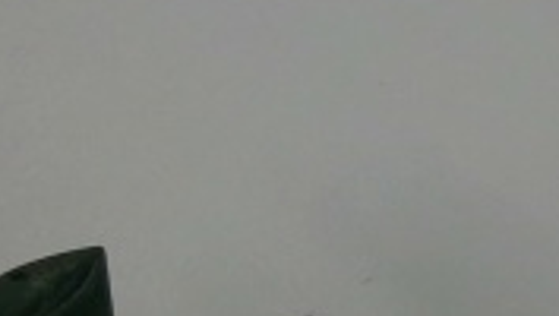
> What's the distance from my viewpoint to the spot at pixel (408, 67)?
about 22.4 cm
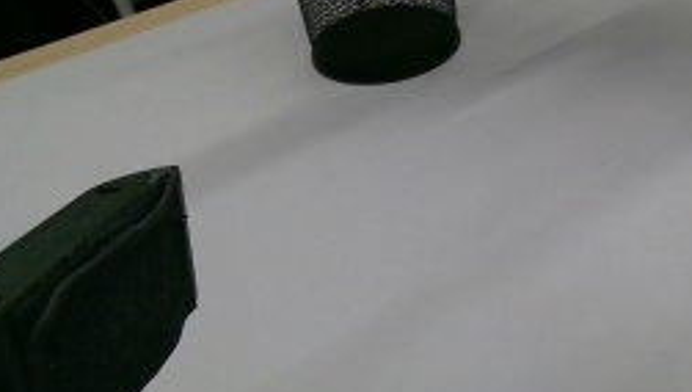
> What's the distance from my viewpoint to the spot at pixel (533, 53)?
about 30.1 cm
